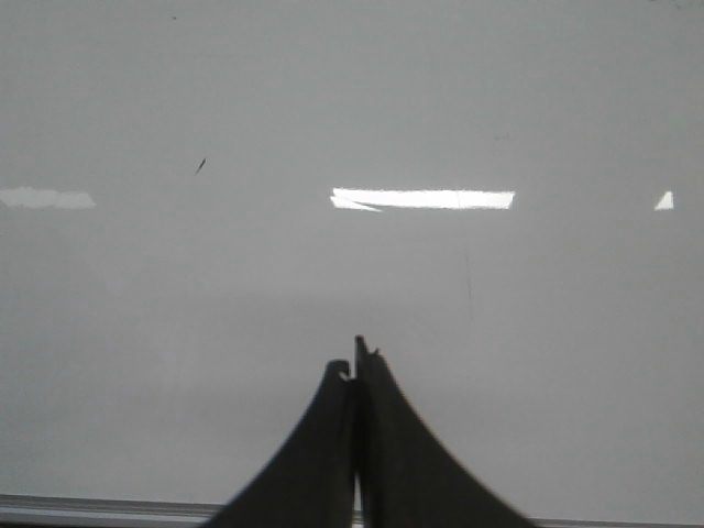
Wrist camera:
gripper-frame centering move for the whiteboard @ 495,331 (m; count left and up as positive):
-0.088, -0.097
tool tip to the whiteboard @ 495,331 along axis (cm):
20.6
